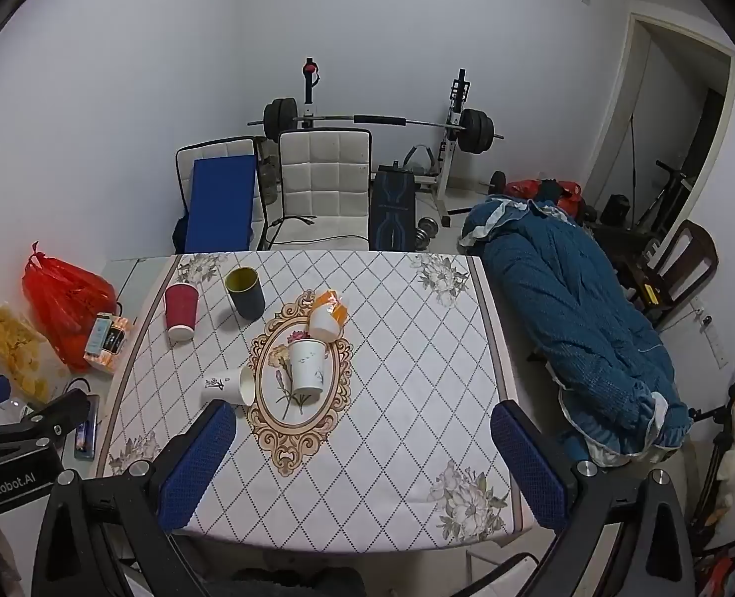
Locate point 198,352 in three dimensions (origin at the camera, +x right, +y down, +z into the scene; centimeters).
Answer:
(-36.5, 11.4, 58.3)

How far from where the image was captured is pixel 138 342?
58.5 cm

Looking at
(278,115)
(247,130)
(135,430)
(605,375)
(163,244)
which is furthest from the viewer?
(247,130)

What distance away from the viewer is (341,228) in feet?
4.41

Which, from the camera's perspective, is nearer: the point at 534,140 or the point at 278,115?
the point at 278,115

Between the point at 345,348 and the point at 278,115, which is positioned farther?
the point at 278,115

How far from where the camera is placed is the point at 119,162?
72.3 centimetres

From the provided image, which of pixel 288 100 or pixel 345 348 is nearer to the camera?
pixel 345 348

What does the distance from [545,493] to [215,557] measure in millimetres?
1322

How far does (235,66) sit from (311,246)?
139.7 centimetres

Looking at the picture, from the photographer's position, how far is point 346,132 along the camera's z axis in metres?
1.14

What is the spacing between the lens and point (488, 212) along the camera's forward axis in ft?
5.45

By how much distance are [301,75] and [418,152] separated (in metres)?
1.06

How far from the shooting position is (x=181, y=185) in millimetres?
1183

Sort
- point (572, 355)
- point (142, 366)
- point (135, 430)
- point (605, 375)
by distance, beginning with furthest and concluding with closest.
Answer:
1. point (572, 355)
2. point (605, 375)
3. point (142, 366)
4. point (135, 430)

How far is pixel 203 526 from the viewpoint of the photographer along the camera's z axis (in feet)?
1.18

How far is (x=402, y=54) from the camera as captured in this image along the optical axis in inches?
62.26

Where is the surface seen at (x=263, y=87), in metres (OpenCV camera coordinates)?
(-0.716, -1.491, 1.693)

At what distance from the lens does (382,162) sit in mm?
2274

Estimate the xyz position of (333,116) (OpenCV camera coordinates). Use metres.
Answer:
(-0.225, -1.236, 1.805)

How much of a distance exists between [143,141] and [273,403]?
3.575ft

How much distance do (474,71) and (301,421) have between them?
2.33 m

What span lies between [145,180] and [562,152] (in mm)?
2939
